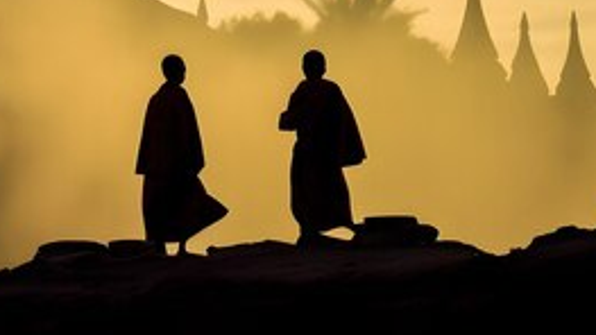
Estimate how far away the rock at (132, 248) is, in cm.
1134.0
